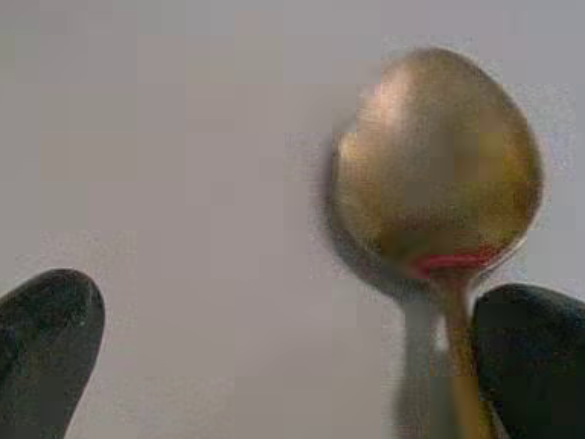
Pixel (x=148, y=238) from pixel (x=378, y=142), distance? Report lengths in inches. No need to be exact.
They're about 2 in apart.
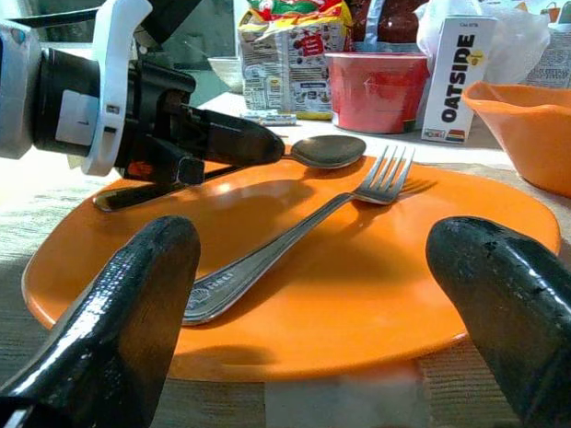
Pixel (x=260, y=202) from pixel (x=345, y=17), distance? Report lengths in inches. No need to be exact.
They're about 14 in apart.
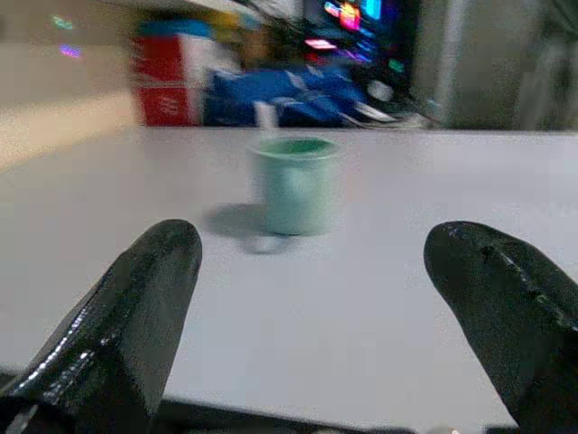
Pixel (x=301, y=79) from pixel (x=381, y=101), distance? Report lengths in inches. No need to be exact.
They're about 12 in apart.
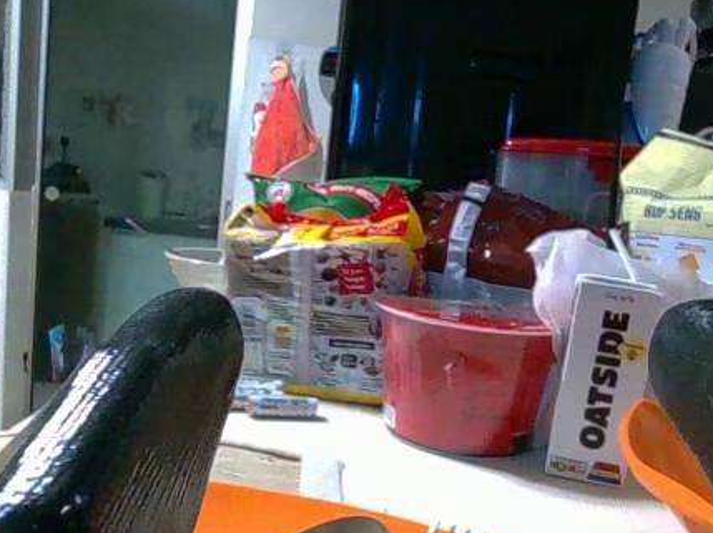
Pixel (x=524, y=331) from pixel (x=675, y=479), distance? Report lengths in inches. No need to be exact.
They're about 5 in apart.
